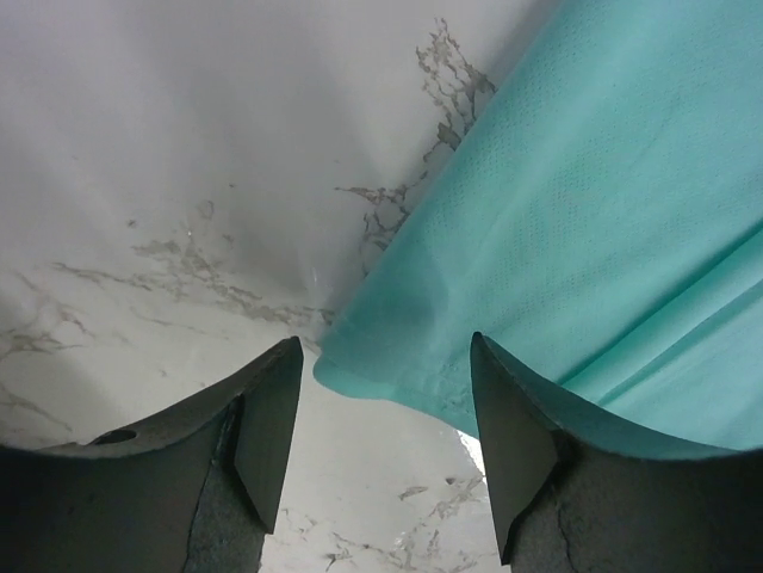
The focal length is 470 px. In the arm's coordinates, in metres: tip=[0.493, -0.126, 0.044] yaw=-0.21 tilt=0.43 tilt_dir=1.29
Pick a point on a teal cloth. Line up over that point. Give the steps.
Teal cloth: at (587, 233)
Where the gripper would land: (382, 318)
Error right in the image ~ 0.071 m
Error up in the image ~ 0.028 m
Image right, in the arm's axes = (cos(yaw), sin(yaw)) = (cos(-0.21), sin(-0.21)) = (0.978, -0.208)
Image up, in the arm's axes = (-sin(yaw), cos(yaw)) = (0.208, 0.978)
Move = error right * image right + error up * image up = 0.071 * (0.978, -0.208) + 0.028 * (0.208, 0.978) = (0.075, 0.013) m
Goal = tip + move = (0.493, -0.126) + (0.075, 0.013) = (0.568, -0.113) m
Distance to move = sqrt(0.075**2 + 0.013**2) = 0.076 m
Lined up already (within 0.02 m)? 0.076 >= 0.02, so no
